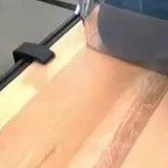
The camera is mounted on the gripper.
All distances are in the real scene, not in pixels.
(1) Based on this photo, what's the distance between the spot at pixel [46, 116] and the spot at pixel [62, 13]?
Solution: 204.6 cm
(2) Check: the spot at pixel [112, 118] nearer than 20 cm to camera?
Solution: No
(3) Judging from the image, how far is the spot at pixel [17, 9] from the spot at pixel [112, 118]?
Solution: 220.8 cm
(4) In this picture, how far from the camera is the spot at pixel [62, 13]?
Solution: 237.1 cm
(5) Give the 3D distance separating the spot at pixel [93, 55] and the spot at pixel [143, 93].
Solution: 10.0 cm
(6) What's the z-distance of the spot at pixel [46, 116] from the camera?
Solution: 40.2 cm
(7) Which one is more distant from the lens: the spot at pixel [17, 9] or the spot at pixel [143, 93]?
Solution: The spot at pixel [17, 9]
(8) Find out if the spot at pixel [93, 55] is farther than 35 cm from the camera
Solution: Yes
